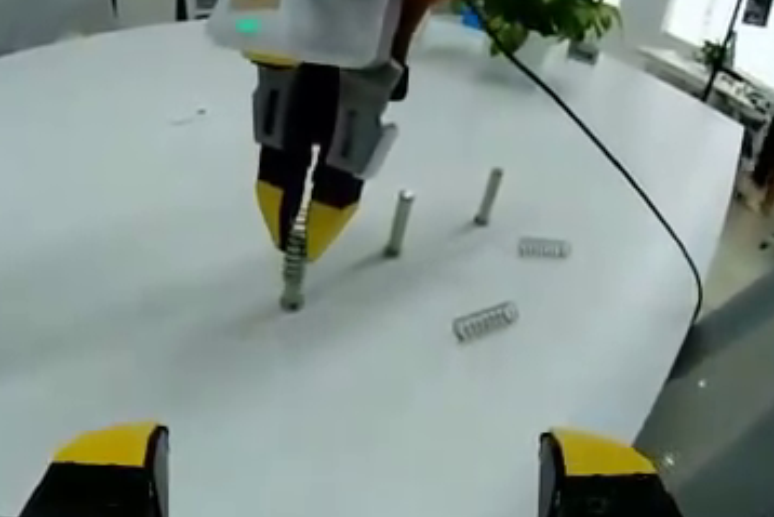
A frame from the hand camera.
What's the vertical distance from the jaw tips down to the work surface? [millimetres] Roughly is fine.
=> 120
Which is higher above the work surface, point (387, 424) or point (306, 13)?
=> point (306, 13)
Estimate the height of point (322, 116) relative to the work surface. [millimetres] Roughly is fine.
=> 133
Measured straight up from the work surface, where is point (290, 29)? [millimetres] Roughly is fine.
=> 197
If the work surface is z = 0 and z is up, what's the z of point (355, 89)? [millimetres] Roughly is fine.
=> 159
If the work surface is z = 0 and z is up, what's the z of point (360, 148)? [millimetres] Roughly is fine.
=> 130
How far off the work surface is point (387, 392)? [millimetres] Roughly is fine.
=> 0
